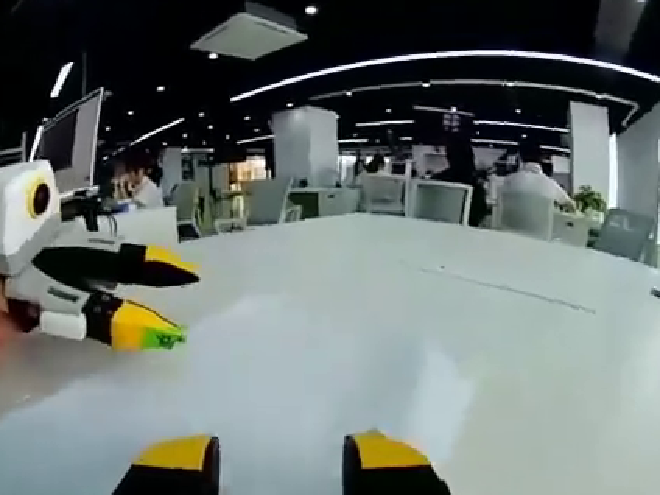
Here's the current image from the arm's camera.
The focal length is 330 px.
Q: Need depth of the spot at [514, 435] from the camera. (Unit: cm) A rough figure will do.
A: 14 centimetres
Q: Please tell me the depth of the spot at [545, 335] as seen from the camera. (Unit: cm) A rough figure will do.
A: 25 centimetres
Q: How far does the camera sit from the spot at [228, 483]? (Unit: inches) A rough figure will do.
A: 4 inches
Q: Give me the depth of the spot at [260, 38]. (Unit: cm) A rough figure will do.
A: 293 centimetres
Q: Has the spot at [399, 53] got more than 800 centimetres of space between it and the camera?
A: no
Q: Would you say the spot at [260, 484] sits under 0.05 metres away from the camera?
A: no
